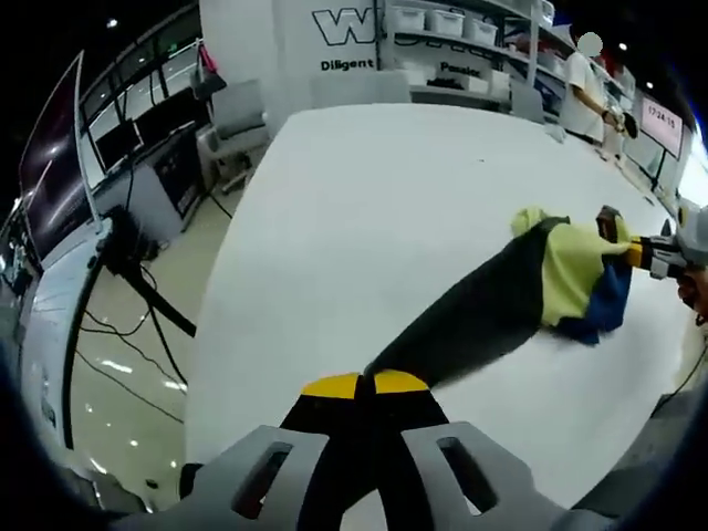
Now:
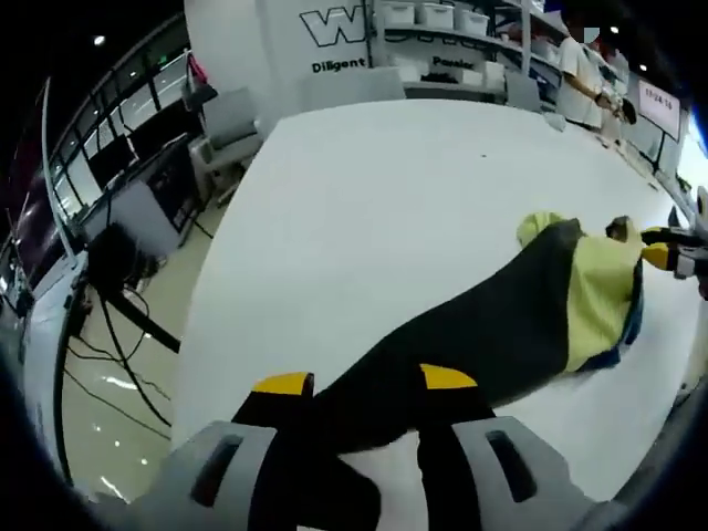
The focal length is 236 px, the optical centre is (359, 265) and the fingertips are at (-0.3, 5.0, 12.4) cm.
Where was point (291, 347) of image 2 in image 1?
[301, 329]
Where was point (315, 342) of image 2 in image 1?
[323, 323]
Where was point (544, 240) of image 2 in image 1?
[532, 232]
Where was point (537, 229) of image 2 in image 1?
[527, 222]
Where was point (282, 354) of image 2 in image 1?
[294, 336]
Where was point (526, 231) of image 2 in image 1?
[517, 223]
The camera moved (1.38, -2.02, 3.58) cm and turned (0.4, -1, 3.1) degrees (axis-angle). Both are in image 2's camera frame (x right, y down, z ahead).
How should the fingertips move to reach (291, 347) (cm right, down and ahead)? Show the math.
In image 1: (301, 329)
Lens distortion: too large to triangulate
Depth ≈ 19.0 cm
Right of the camera ≈ -5.9 cm
Down from the camera ≈ 7.1 cm
Offset = (right, down, depth) − fingertips = (-5.9, 7.1, 19.0) − (-0.3, 5.0, 12.4) = (-5.6, 2.1, 6.6) cm
Between the fingers? no
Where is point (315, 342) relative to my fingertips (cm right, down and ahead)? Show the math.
In image 1: (323, 323)
Lens distortion: too large to triangulate
Depth ≈ 19.2 cm
Right of the camera ≈ -3.7 cm
Down from the camera ≈ 6.6 cm
Offset = (right, down, depth) − fingertips = (-3.7, 6.6, 19.2) − (-0.3, 5.0, 12.4) = (-3.4, 1.6, 6.8) cm
Between the fingers? no
